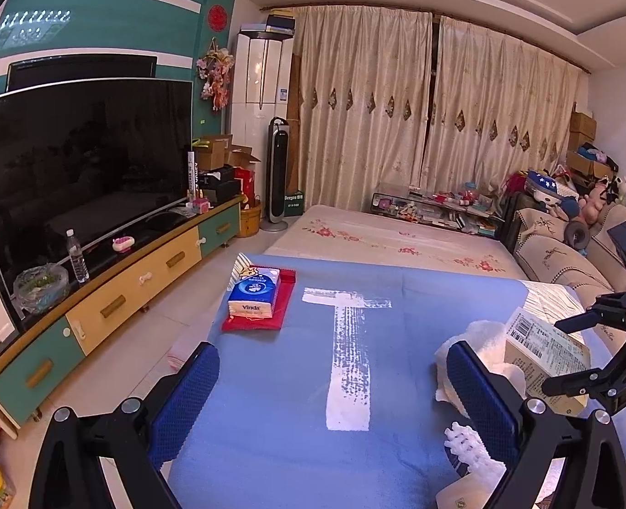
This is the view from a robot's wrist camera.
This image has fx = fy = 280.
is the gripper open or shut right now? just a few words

it's open

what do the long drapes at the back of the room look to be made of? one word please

fabric

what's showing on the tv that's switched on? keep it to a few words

nothing, the screen is dark

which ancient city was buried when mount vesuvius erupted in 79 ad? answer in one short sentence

the eruption buried the roman city of pompeii.

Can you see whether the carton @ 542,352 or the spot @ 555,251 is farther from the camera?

The spot @ 555,251.

